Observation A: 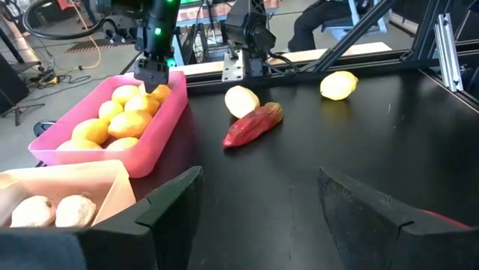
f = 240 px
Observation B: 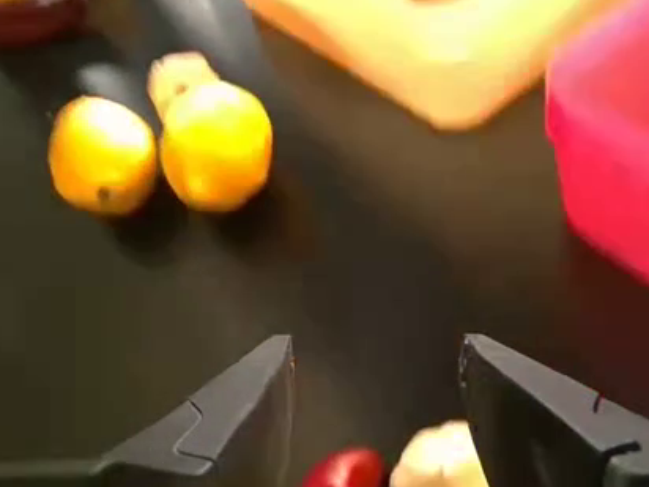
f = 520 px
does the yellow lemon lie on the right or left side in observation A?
Left
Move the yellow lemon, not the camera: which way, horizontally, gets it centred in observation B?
Right
